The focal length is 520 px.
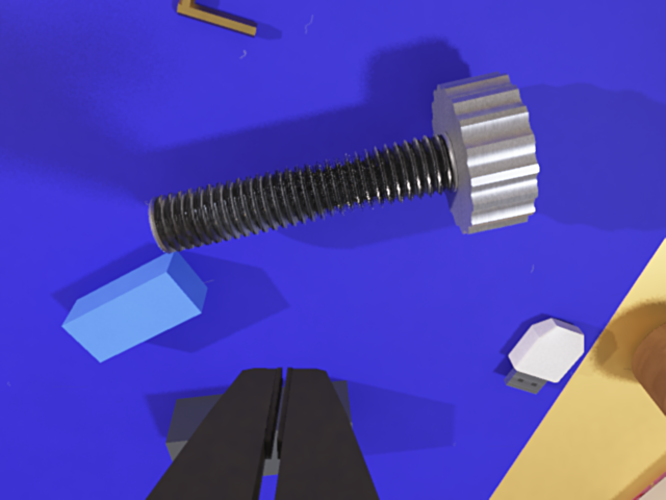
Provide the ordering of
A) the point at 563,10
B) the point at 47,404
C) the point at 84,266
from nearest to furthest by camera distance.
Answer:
the point at 563,10 < the point at 84,266 < the point at 47,404

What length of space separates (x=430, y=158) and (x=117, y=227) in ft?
0.31

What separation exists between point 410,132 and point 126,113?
0.08m

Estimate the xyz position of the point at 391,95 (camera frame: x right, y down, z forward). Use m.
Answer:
(0.016, -0.042, 0.142)

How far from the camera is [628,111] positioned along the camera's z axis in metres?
0.15

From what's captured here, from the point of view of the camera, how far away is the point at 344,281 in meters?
0.17

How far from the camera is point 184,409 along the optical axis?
19.1 cm

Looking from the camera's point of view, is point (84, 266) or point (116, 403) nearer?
point (84, 266)

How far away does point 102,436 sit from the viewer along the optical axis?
20.4 centimetres

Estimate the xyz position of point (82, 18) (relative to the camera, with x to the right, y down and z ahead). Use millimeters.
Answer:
(-62, -57, 128)

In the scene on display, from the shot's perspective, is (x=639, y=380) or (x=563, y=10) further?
(x=639, y=380)

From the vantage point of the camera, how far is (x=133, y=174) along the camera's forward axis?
14.9 centimetres

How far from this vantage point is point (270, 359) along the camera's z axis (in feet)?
0.62

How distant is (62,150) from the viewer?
144mm

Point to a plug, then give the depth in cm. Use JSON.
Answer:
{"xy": [544, 354], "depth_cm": 18.5}

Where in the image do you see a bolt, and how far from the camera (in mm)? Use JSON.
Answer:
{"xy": [453, 160], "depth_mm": 125}

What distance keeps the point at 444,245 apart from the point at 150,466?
0.495 feet

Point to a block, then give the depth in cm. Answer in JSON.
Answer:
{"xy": [136, 306], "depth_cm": 15.7}

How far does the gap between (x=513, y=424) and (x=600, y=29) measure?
15.2 centimetres

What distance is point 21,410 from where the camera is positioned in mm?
194
